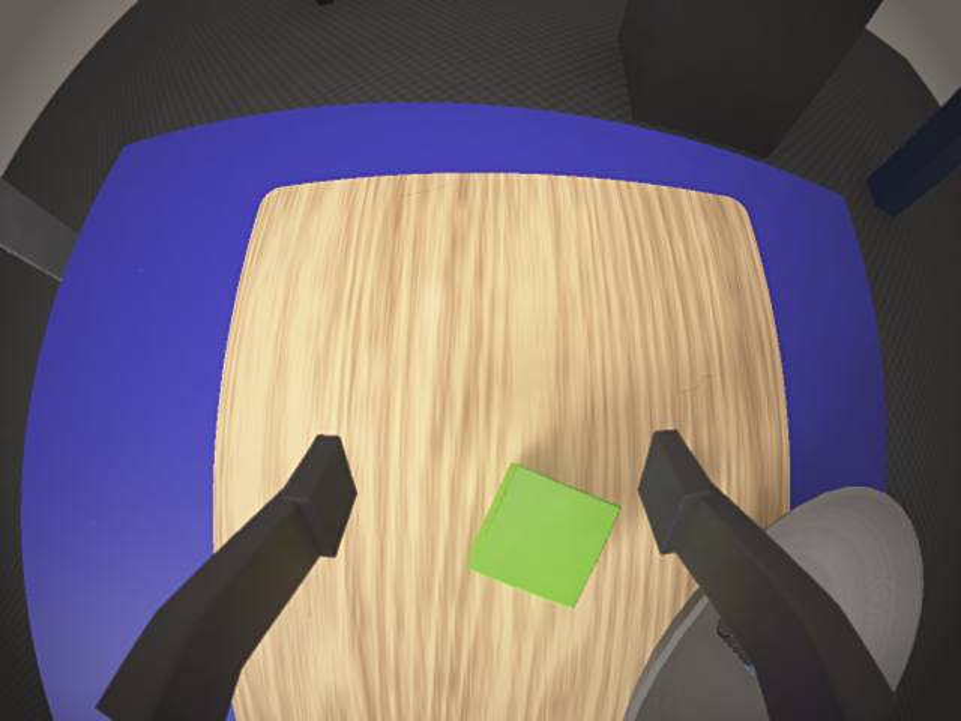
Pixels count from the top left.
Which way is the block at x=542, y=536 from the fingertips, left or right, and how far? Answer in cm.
Right 1.4 cm.

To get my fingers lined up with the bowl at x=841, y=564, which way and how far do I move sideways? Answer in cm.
Right 16.5 cm.

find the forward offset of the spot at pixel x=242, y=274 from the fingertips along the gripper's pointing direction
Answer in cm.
8.2 cm.

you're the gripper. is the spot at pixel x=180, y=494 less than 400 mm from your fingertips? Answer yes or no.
Yes.

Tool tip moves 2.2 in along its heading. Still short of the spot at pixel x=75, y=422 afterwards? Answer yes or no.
No.

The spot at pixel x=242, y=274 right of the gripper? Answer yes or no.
No.

